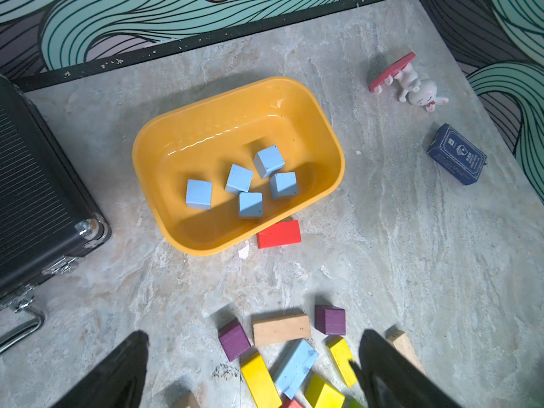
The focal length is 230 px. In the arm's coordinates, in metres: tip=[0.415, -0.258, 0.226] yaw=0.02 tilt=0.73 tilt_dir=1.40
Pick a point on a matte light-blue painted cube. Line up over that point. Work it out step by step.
Matte light-blue painted cube: at (290, 376)
Spot straight below the gripper: (226, 291)
Error right in the image ~ 0.079 m
Error up in the image ~ -0.094 m
Image right, in the arm's axes = (cos(yaw), sin(yaw)) = (cos(0.02), sin(0.02)) = (1.000, 0.020)
Image up, in the arm's axes = (-sin(yaw), cos(yaw)) = (-0.020, 1.000)
Move = error right * image right + error up * image up = 0.079 * (1.000, 0.020) + (-0.094) * (-0.020, 1.000) = (0.081, -0.092) m
Goal = tip + move = (0.415, -0.258) + (0.081, -0.092) = (0.496, -0.350) m
Length of the move = sqrt(0.081**2 + (-0.092)**2) = 0.123 m
Already lined up (within 0.02 m)? 0.123 >= 0.02, so no
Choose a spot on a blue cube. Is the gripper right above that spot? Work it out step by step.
Blue cube: at (249, 199)
Spot straight below the gripper: (226, 291)
Error right in the image ~ 0.026 m
Error up in the image ~ 0.110 m
Image right, in the arm's axes = (cos(yaw), sin(yaw)) = (cos(0.02), sin(0.02)) = (1.000, 0.020)
Image up, in the arm's axes = (-sin(yaw), cos(yaw)) = (-0.020, 1.000)
Move = error right * image right + error up * image up = 0.026 * (1.000, 0.020) + 0.110 * (-0.020, 1.000) = (0.024, 0.111) m
Goal = tip + move = (0.415, -0.258) + (0.024, 0.111) = (0.439, -0.147) m
Length of the move = sqrt(0.024**2 + 0.111**2) = 0.114 m
Lined up (within 0.02 m)? 0.114 >= 0.02, so no
